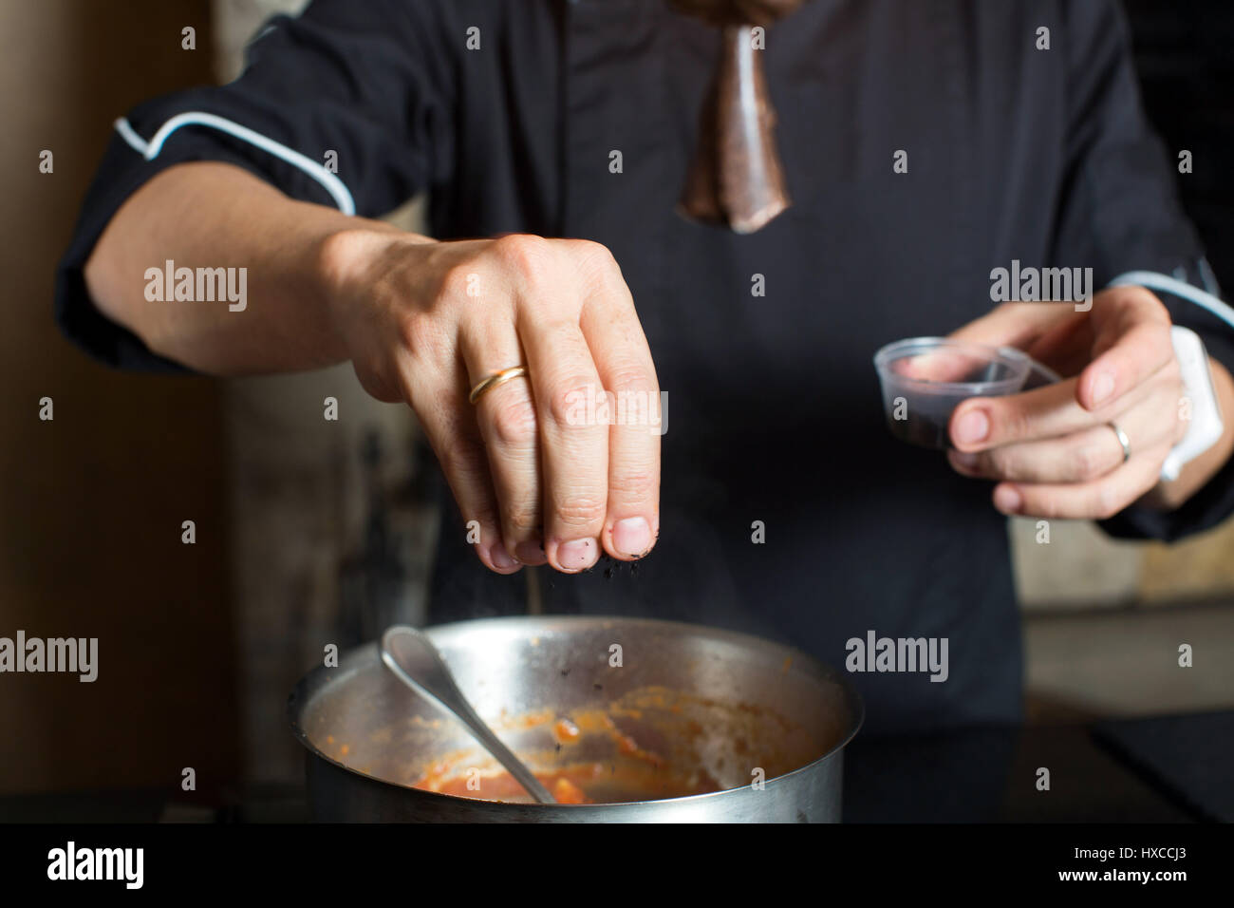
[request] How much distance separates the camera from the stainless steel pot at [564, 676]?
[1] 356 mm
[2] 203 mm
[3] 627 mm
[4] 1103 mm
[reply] 3
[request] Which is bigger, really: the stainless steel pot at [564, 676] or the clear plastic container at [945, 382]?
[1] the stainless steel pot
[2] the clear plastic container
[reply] 1
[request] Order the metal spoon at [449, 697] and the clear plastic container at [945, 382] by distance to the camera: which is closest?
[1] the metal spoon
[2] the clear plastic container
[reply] 1
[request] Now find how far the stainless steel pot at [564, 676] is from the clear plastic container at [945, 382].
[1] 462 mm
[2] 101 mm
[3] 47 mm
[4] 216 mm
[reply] 4
